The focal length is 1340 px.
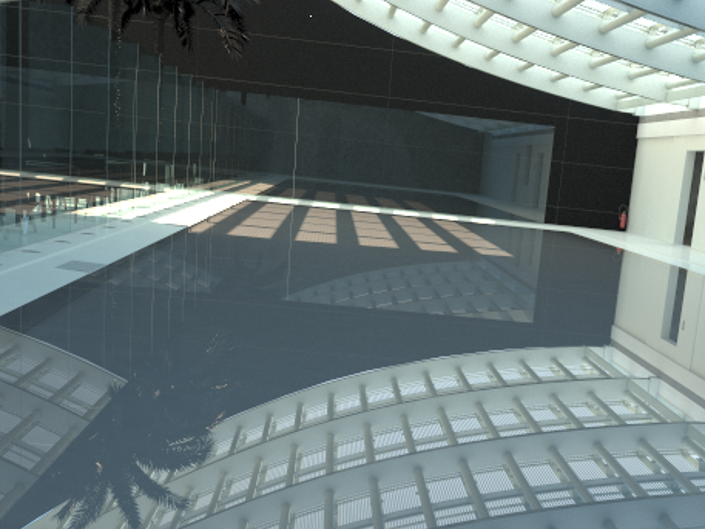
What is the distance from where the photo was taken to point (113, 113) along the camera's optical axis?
69.2 feet

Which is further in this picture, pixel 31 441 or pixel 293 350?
pixel 293 350

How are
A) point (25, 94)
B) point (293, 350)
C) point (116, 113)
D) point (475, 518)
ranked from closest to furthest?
point (475, 518), point (293, 350), point (25, 94), point (116, 113)

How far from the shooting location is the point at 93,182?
64.1ft

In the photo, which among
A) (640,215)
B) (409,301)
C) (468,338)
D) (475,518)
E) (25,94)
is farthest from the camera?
(640,215)

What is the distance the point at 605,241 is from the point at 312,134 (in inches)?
379

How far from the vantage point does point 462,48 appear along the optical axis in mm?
39523

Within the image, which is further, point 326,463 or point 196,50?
point 196,50

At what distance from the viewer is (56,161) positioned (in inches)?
667

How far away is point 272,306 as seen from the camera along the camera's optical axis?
39.7 feet

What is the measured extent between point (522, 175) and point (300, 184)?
20.2 ft

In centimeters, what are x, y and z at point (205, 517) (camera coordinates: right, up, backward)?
(-54, -90, -488)

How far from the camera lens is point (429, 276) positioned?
17.1m

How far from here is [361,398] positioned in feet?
25.3

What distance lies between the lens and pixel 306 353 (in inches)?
367

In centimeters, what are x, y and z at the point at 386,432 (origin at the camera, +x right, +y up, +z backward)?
(16, -83, -678)

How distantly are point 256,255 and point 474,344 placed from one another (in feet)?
24.7

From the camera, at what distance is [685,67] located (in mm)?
27515

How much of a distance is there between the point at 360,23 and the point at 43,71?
80.5 feet

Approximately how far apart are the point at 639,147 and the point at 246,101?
1117 centimetres

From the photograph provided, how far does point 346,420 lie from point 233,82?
33655 millimetres

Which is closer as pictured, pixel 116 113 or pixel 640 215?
pixel 116 113

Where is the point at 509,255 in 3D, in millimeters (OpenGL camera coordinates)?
(2671, 159, -23426)
